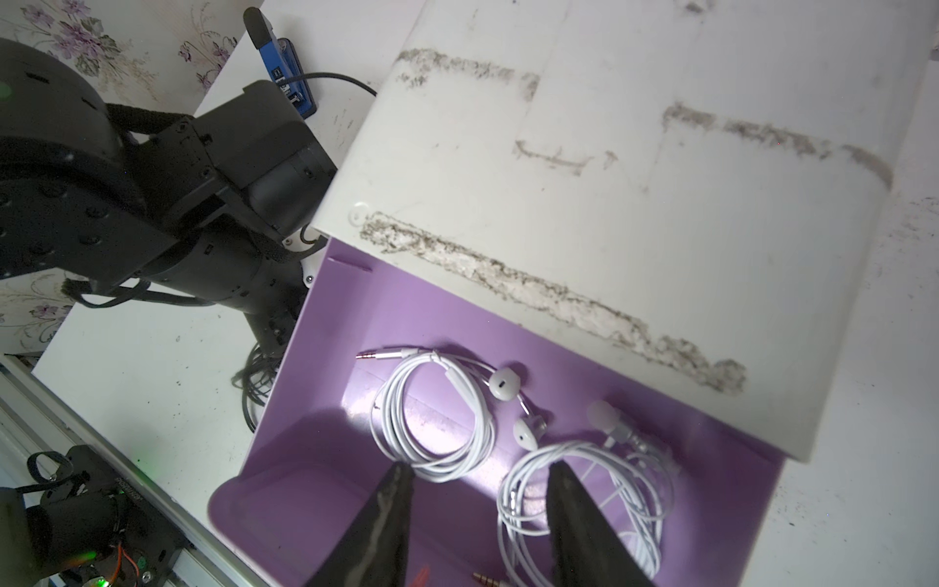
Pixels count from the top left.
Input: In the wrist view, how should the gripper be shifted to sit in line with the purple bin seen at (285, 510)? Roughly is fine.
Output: Left 9 cm / down 7 cm.
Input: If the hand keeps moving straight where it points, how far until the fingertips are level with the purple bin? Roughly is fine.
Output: Roughly 3 cm.
